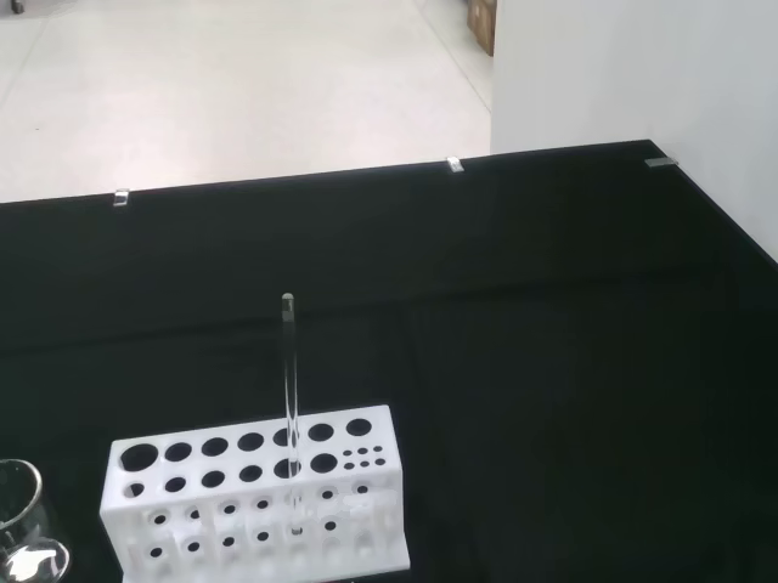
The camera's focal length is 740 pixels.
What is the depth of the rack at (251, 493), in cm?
55.5
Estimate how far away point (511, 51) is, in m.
1.792
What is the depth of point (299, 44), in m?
3.633
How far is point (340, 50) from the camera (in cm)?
357.9
